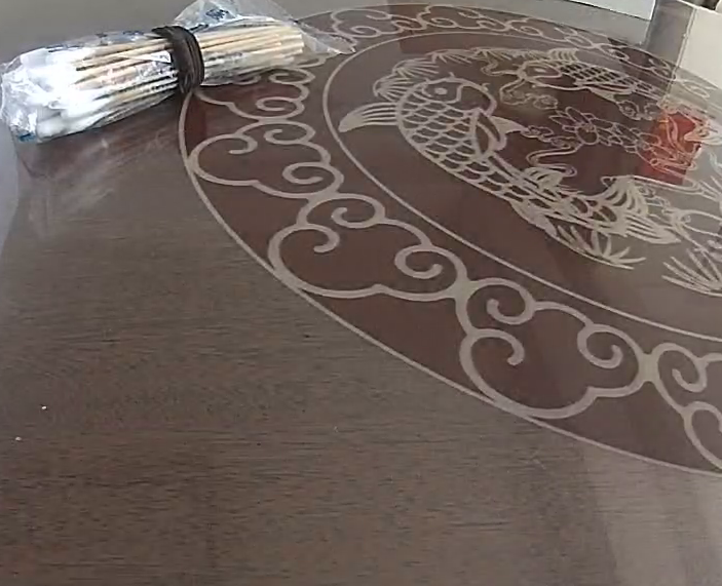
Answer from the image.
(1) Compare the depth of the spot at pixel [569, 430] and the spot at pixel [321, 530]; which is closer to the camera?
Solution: the spot at pixel [321, 530]
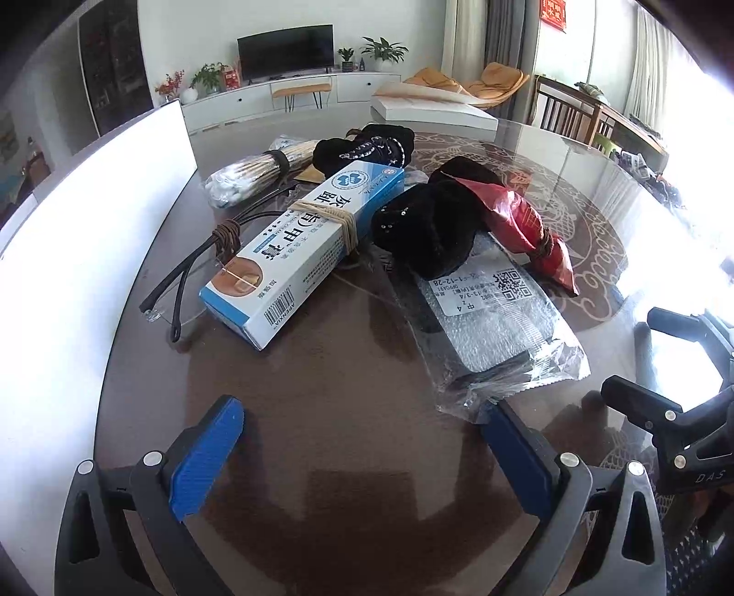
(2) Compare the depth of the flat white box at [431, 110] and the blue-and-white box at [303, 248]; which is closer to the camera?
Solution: the blue-and-white box
